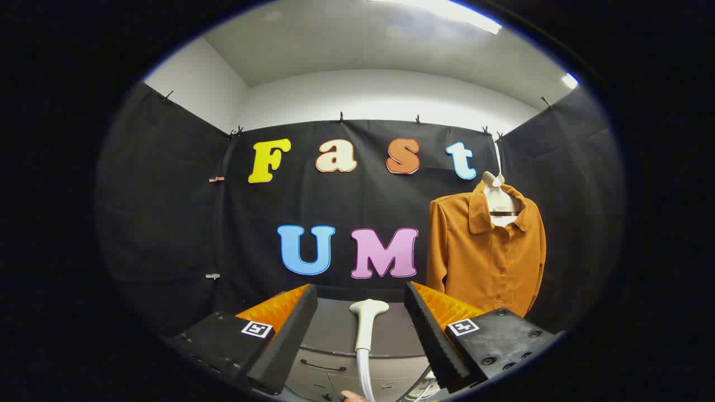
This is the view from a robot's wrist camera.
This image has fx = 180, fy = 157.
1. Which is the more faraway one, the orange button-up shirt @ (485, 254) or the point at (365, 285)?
the point at (365, 285)
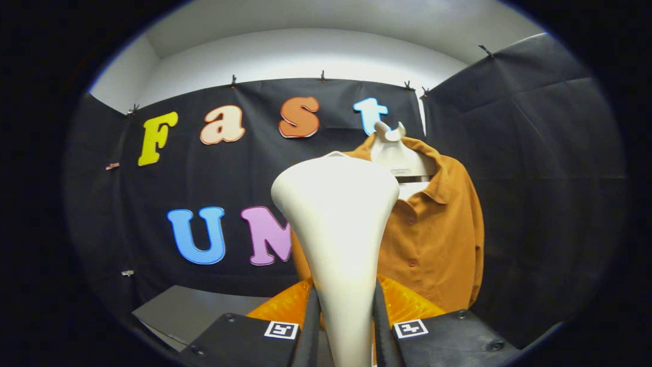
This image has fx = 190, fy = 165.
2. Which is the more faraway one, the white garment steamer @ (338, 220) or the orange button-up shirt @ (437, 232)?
the orange button-up shirt
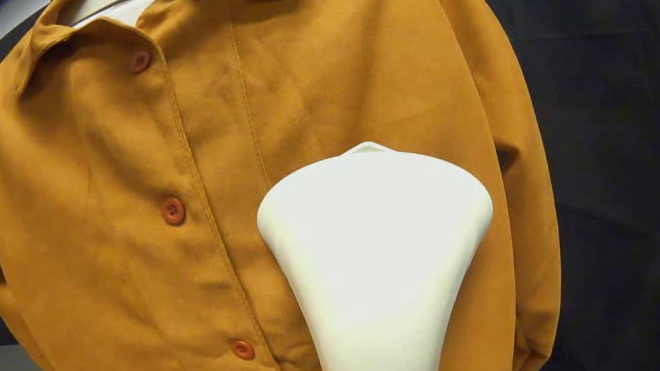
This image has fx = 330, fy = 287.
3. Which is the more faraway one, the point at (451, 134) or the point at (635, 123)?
the point at (635, 123)
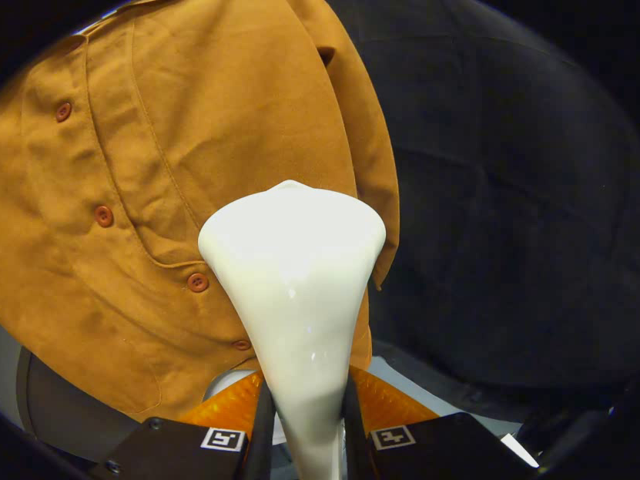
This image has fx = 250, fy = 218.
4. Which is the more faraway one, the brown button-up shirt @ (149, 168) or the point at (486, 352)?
the point at (486, 352)
